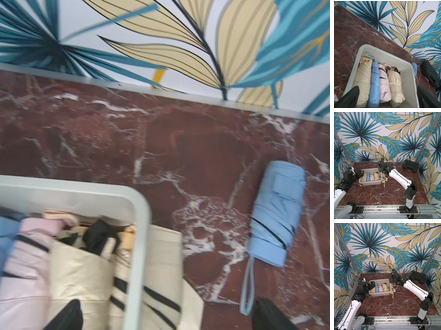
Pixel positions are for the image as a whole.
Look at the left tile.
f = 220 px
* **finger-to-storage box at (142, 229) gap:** 0.127 m.
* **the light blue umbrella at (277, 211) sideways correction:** Right by 0.165 m.
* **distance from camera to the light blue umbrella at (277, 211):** 0.341 m.
